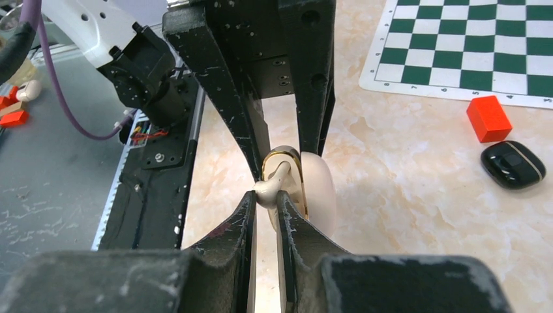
Compute the depth of pixel (491, 260) in camera coordinates. Roughly is fine.
I'd estimate 0.27 m.
What's the distance from my viewpoint to pixel (140, 270)? Roughly is fine.
Maybe 0.03 m.
Give the depth of pixel (319, 98) relative to the camera. Roughly is fine.
The camera is 0.14 m from pixel (319, 98).
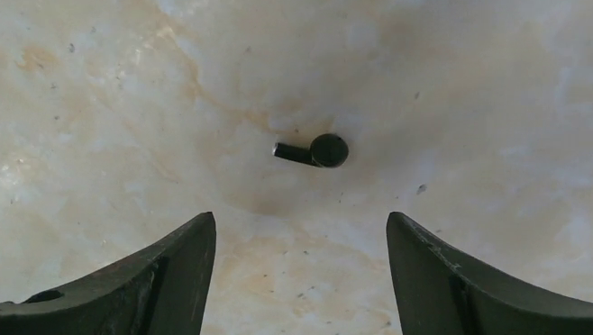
Compute the depth of pixel (5, 133) in camera coordinates. Roughly is fine.
I'd estimate 0.17 m.
What's the distance from my viewpoint to pixel (504, 107)? Roughly is fine.
Maybe 0.16 m.
Give the depth of pixel (342, 267) relative to the camera. Roughly is fine.
The camera is 0.20 m from pixel (342, 267).
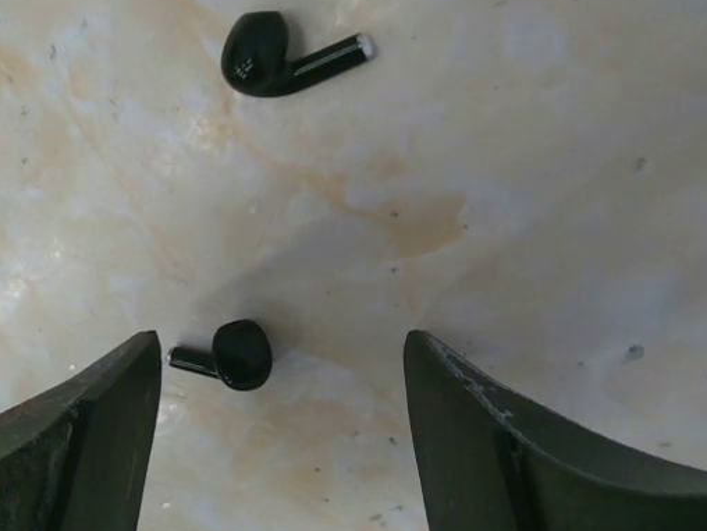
Compute the depth of pixel (500, 211) in camera coordinates. Roughly is fine.
I'd estimate 0.14 m.
What's the distance from my viewpoint to pixel (418, 404)? Roughly is fine.
Maybe 0.14 m.
Give the depth of pixel (130, 9) relative to the camera. Roughly is fine.
The camera is 0.14 m from pixel (130, 9).
